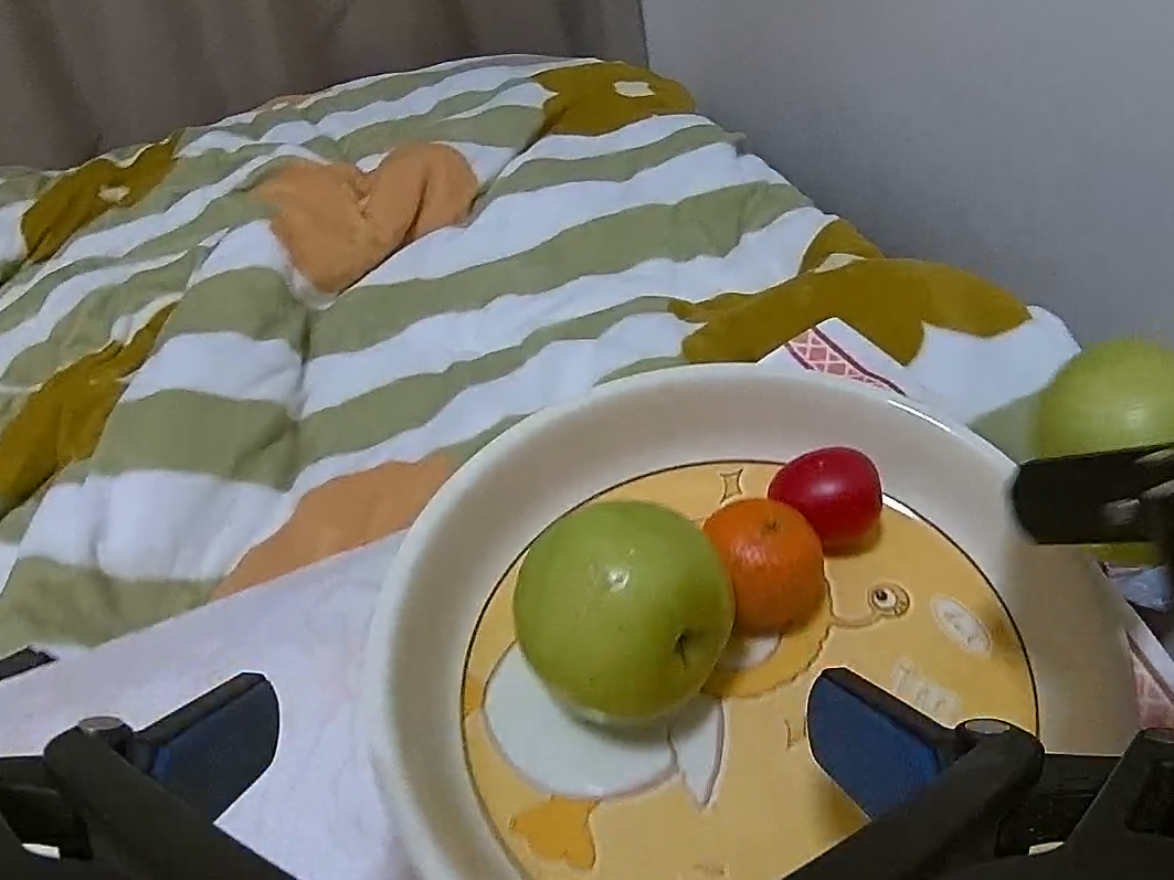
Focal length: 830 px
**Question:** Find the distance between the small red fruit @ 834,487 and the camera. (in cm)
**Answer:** I'd say 23.0 cm.

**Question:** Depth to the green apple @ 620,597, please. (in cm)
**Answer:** 18.7 cm or so.

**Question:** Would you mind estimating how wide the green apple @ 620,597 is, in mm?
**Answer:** Probably around 53 mm.

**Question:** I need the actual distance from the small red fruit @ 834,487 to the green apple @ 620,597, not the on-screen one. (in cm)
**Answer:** It's about 8.4 cm.

